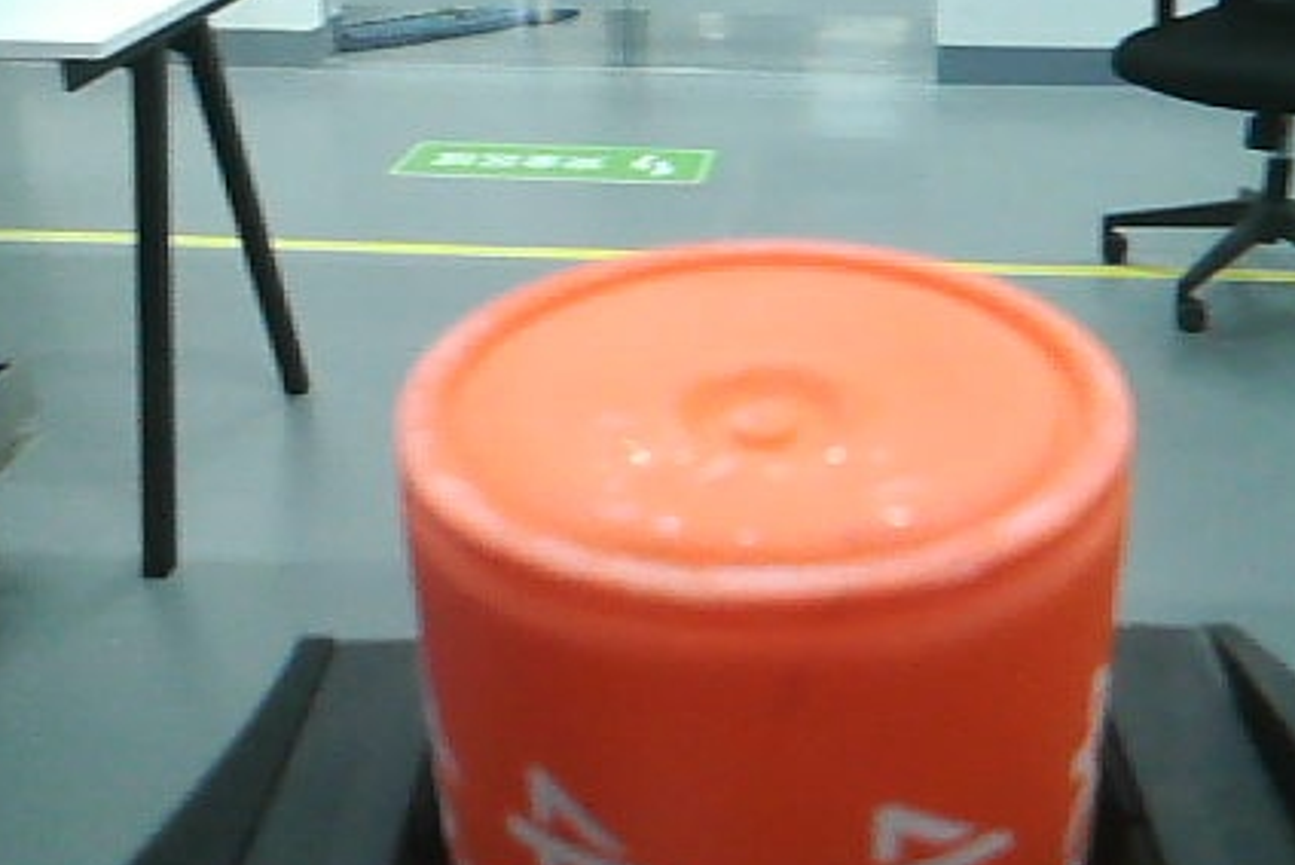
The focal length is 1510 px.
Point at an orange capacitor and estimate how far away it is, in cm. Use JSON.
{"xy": [762, 551], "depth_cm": 7.4}
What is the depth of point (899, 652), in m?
0.073
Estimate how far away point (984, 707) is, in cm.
7.6
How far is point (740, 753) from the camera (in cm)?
7.4
